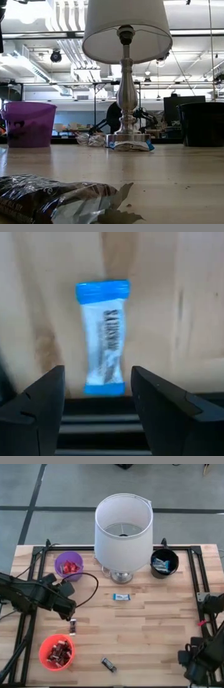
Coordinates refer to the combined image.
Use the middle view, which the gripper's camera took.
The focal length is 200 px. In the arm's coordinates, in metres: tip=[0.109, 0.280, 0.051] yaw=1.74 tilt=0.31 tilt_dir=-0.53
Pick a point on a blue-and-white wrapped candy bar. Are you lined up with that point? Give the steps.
Blue-and-white wrapped candy bar: at (102, 336)
Where the gripper would land: (110, 337)
Error right in the image ≈ -0.005 m
Error up in the image ≈ 0.000 m
Image right, in the arm's axes = (cos(yaw), sin(yaw)) = (cos(1.74), sin(1.74)) = (-0.168, 0.986)
Image up, in the arm's axes = (-sin(yaw), cos(yaw)) = (-0.986, -0.168)
Move = error right × image right + error up × image up = -0.005 × (-0.168, 0.986) + 0.000 × (-0.986, -0.168) = (0.001, -0.005) m
Goal = tip + move = (0.109, 0.280) + (0.001, -0.005) = (0.110, 0.275) m
Length of the move = √(0.001² + (-0.005)²) = 0.005 m
Lined up (within 0.02 m)? 0.005 < 0.02, so yes
